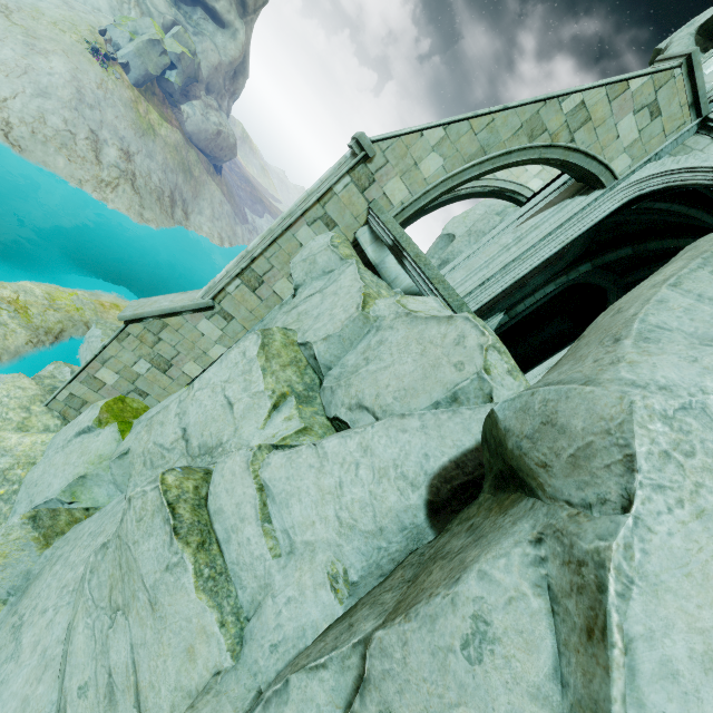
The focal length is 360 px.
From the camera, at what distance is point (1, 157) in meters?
22.3

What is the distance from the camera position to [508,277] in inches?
347

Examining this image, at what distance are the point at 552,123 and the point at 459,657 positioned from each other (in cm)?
919

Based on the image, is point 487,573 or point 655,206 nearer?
point 487,573

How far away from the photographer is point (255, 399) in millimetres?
3936

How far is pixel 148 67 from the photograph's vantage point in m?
29.8

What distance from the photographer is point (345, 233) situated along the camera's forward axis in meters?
7.91

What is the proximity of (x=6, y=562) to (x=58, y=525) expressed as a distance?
657 mm

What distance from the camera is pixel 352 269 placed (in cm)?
537

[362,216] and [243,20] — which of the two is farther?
[243,20]

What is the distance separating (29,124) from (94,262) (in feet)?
29.8

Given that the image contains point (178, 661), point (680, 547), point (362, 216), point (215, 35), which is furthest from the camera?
point (215, 35)

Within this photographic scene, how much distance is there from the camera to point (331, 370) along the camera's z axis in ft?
14.5

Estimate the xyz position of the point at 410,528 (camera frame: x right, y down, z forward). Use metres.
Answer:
(0.36, 1.15, 2.38)

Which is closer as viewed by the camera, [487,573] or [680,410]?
[680,410]

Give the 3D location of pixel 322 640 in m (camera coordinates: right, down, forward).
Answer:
(-0.17, 1.40, 1.76)

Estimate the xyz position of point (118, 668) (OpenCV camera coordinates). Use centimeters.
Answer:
(-181, 238, 271)

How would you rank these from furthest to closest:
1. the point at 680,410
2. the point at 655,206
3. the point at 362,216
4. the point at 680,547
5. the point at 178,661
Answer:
1. the point at 655,206
2. the point at 362,216
3. the point at 178,661
4. the point at 680,410
5. the point at 680,547

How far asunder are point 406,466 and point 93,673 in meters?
3.08

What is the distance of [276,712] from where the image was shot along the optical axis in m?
1.58

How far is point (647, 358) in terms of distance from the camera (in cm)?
108

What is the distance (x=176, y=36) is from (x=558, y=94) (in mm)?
40851

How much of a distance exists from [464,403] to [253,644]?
89.8 inches
